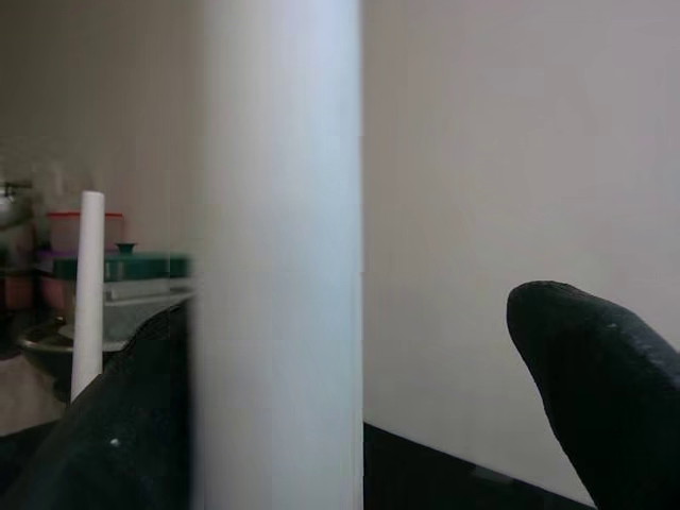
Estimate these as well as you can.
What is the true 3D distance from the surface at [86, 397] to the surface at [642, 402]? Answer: 0.081 m
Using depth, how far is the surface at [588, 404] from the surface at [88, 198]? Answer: 0.582 m
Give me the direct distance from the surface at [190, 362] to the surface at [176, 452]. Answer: 0.013 m
